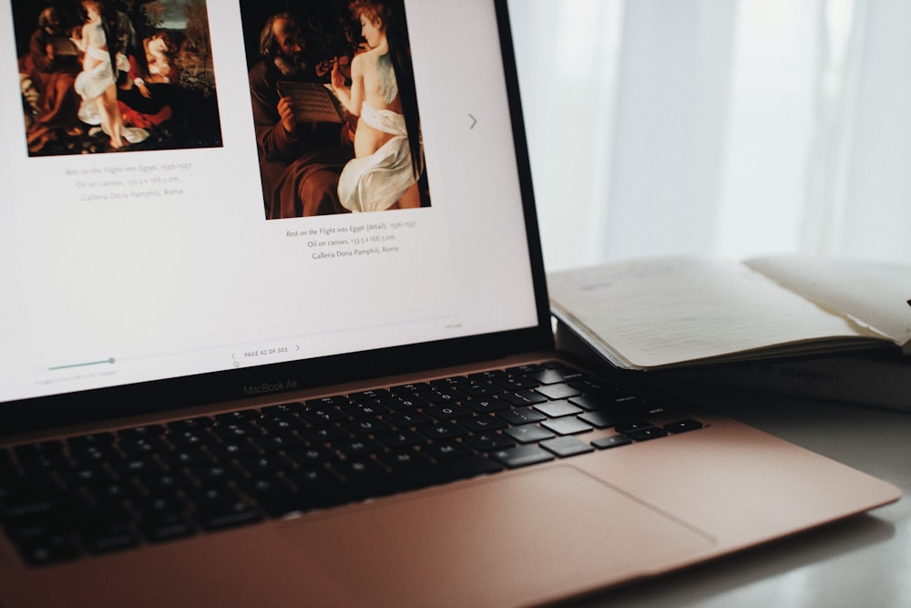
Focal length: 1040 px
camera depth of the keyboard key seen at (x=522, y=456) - 40.4 centimetres
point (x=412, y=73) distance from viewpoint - 51.0 centimetres
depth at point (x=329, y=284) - 48.3 centimetres
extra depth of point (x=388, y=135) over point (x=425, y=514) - 14.2 centimetres
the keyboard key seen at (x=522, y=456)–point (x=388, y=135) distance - 18.1 centimetres
